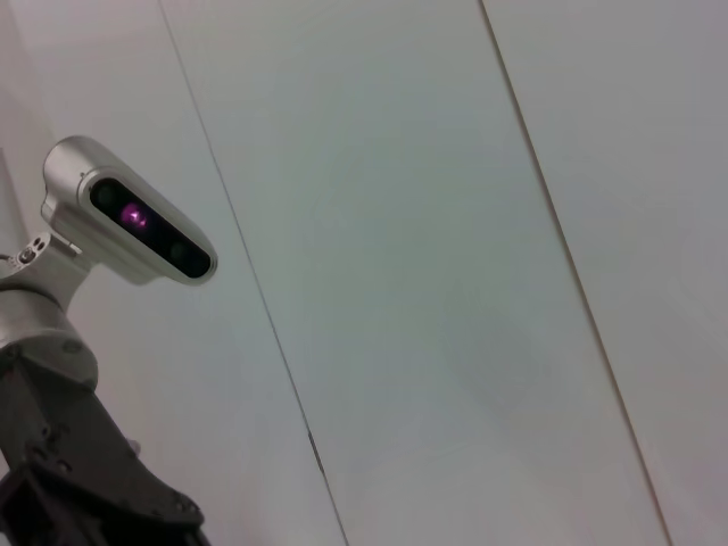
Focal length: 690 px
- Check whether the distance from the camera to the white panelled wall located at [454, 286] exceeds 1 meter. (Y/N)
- N.
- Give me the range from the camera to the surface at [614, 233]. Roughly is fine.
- 41 centimeters.
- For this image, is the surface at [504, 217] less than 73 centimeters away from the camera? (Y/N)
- Y.
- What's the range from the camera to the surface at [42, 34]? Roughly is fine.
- 92 centimeters.
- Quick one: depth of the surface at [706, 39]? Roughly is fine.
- 36 centimeters.
